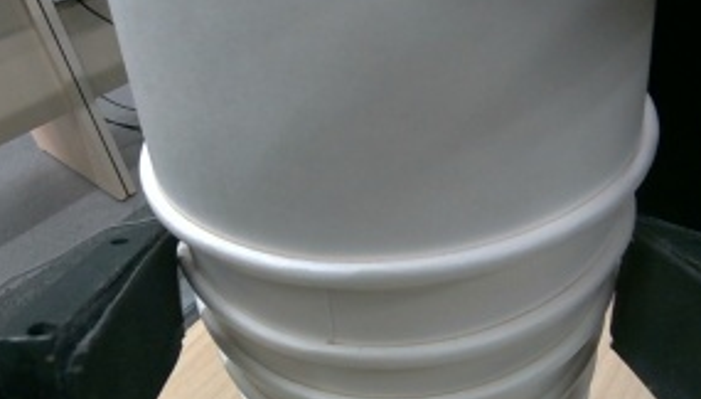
Operator: How far away from the viewer does point (20, 225) sit?
Robot: 1629 mm.
Operator: how far behind point (416, 50), depth-wise, is point (537, 333)?
Robot: 22 mm.
Operator: Calculate the distance from point (416, 50) to point (18, 274).
Robot: 1698 mm.
